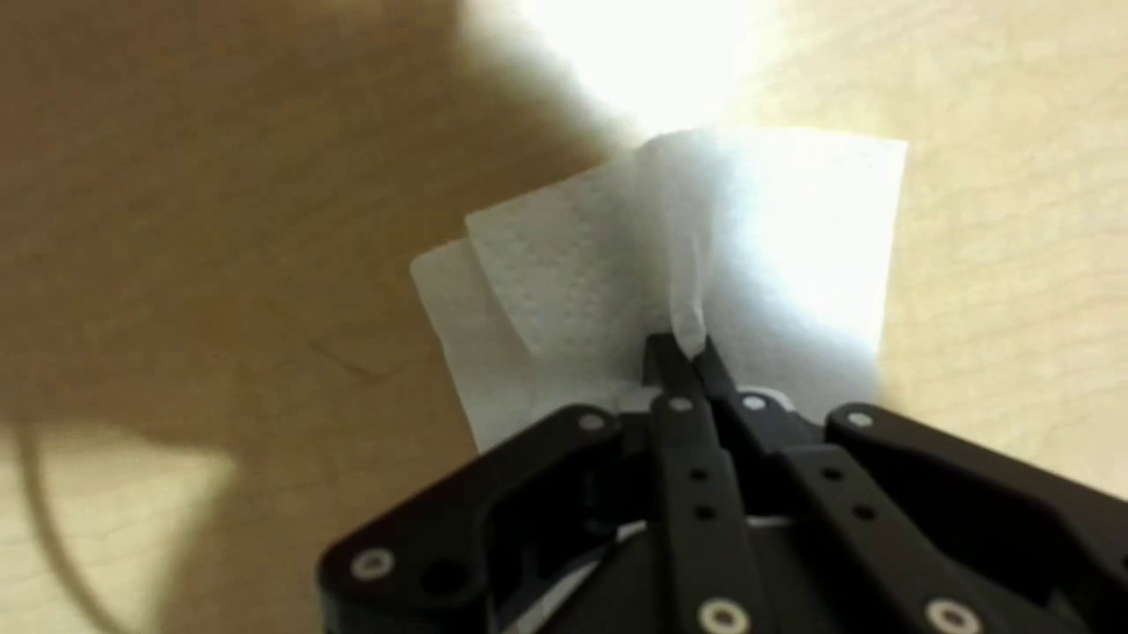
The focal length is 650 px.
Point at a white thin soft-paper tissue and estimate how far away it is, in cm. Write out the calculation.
Pixel: (718, 236)
Endpoints: (425, 304), (887, 263)
Apparent span = sqrt((887 - 425)^2 + (304 - 263)^2) = 464 px
Real span ≈ 12.3 cm
Depth = focal length * real span / apparent span = 650 * 12.3 / 464 = 17.2 cm
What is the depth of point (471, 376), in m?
0.173
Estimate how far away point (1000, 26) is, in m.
0.167
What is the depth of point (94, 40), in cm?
15.8
